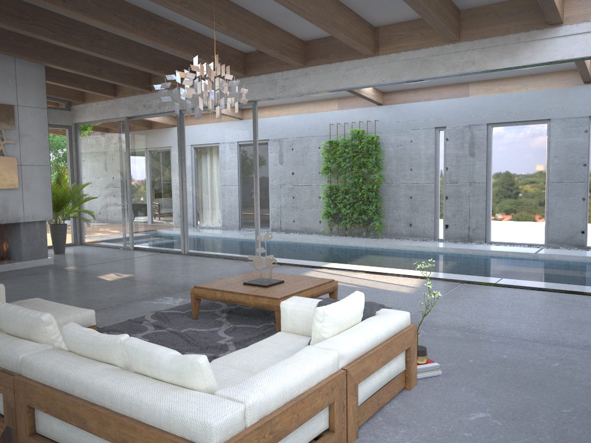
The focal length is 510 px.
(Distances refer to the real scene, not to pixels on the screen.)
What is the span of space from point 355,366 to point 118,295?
4.43 m

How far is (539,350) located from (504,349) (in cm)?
27

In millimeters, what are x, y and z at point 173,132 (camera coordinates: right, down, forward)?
(-2341, -1699, 9817)

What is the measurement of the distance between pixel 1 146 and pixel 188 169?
3.07 m

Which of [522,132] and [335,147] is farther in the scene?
[335,147]

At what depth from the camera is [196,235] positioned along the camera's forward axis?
31.7ft

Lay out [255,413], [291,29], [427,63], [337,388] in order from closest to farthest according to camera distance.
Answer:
1. [255,413]
2. [337,388]
3. [427,63]
4. [291,29]

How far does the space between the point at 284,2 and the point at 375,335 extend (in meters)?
3.98

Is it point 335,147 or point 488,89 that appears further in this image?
point 335,147

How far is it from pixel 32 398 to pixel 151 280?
4.84 metres

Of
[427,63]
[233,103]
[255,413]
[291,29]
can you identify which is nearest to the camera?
[255,413]

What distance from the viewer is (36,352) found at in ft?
8.89

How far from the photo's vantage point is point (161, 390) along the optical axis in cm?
213

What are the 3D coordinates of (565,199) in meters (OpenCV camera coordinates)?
(5.17, -0.41, 9.80)

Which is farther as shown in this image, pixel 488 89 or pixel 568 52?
pixel 488 89

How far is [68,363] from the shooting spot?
248cm

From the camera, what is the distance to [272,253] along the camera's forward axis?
10.3 m

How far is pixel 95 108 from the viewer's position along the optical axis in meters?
10.9

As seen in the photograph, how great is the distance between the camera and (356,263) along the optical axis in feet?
29.0

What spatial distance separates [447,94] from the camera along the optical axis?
1101 centimetres

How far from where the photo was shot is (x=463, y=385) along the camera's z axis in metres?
3.44

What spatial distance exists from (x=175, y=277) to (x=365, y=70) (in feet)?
13.4

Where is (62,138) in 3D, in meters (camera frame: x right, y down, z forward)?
(-5.14, -1.84, 11.28)
